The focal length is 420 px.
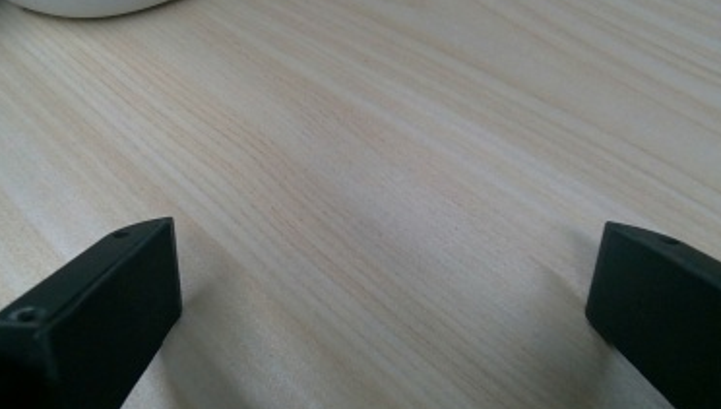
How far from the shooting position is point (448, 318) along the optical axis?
9.8cm

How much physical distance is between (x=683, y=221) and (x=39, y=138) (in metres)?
0.17

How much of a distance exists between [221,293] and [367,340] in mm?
35

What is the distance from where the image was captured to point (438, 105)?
0.410 feet

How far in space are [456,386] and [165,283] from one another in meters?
0.06

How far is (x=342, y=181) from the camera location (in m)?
0.11

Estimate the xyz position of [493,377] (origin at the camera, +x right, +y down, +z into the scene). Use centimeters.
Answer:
(2.9, 3.7, 9.3)

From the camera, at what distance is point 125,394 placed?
0.208 ft

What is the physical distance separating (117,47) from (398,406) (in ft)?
0.43

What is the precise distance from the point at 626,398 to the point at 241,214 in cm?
9.7

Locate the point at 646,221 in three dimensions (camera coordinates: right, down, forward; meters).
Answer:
(0.073, 0.004, 0.111)

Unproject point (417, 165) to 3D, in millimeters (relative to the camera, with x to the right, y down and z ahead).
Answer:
(15, -11, 116)

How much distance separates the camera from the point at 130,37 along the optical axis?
132 mm

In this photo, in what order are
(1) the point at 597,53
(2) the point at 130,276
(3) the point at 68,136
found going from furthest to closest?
(1) the point at 597,53 > (3) the point at 68,136 > (2) the point at 130,276

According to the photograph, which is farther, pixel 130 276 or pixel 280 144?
pixel 280 144

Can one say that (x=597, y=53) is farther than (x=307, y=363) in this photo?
Yes

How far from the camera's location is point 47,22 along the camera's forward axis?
133 mm

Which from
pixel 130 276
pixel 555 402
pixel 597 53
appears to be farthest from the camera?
pixel 597 53

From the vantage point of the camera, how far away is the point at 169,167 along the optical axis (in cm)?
11.2

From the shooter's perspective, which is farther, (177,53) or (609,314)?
(177,53)

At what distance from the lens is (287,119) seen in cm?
12.0

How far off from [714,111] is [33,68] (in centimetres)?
20.6

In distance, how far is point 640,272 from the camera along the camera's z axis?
74 millimetres
